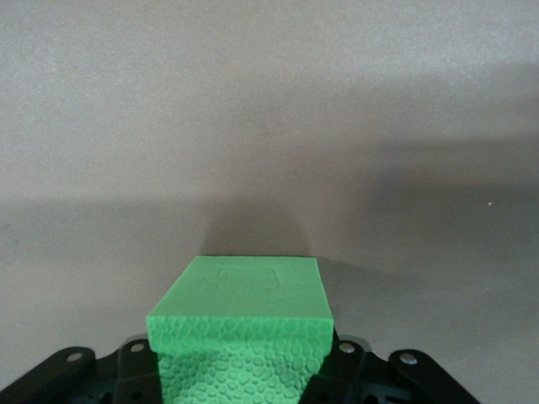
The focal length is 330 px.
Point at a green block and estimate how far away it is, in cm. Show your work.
Position in the image: (240, 332)
Opposite edges: (148, 330), (332, 330)
Apparent span = 332 − 148 = 184 px
Physical span ≈ 5.8 cm
Depth = focal length × physical span / apparent span = 330 × 5.8 / 184 = 10.4 cm
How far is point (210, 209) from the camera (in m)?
0.160
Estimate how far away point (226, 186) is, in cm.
15.7
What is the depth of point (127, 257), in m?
0.164
